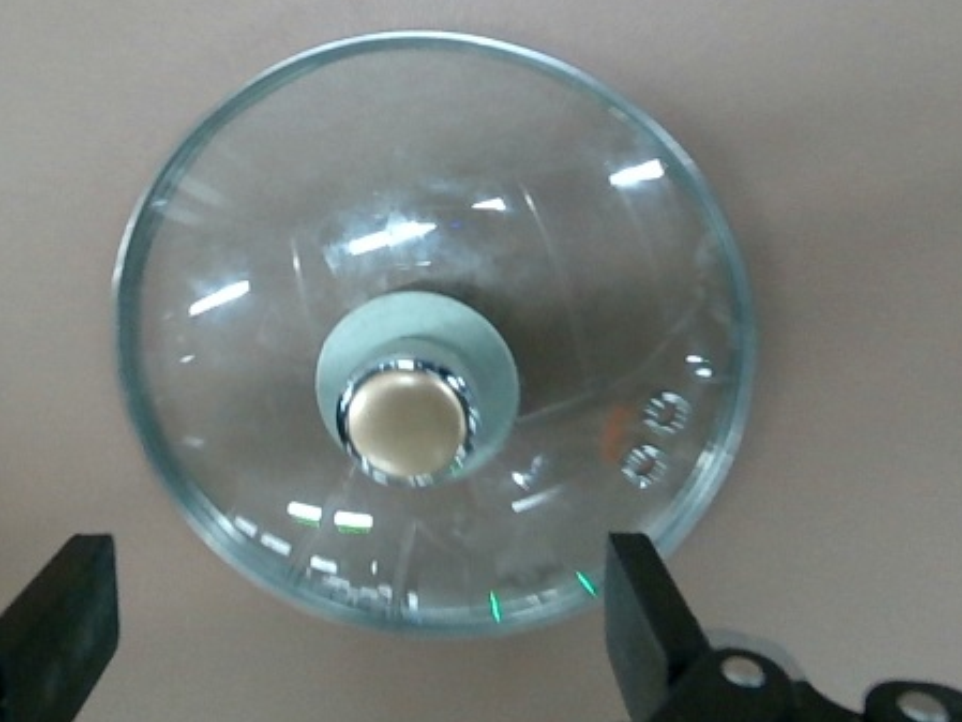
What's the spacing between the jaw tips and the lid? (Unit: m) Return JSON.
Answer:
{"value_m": 0.119}
